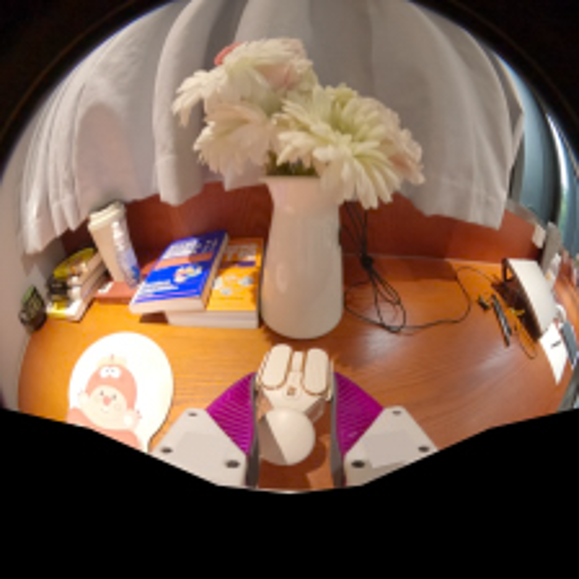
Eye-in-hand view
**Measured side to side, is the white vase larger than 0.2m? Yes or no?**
no

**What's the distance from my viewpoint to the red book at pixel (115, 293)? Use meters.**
It's roughly 0.357m from the lens.

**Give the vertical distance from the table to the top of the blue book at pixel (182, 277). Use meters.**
Its top is 0.063m up.

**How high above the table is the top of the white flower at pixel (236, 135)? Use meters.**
It reaches 0.284m.

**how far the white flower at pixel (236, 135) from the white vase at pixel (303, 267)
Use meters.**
I'd say 0.166m.

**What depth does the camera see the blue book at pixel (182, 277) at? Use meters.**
Its depth is about 0.338m.

